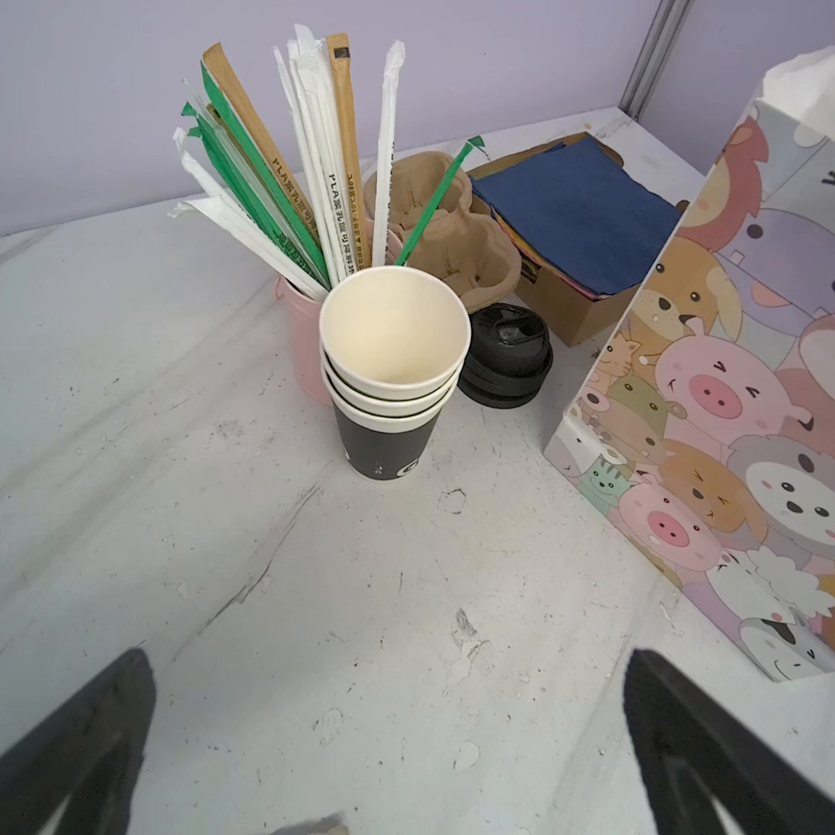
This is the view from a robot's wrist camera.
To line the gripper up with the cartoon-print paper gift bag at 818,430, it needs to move 0.19 meters right.
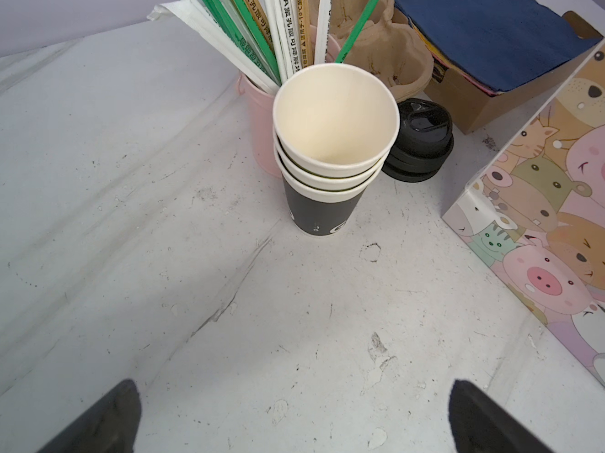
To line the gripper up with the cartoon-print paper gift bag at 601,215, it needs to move 0.20 meters right.
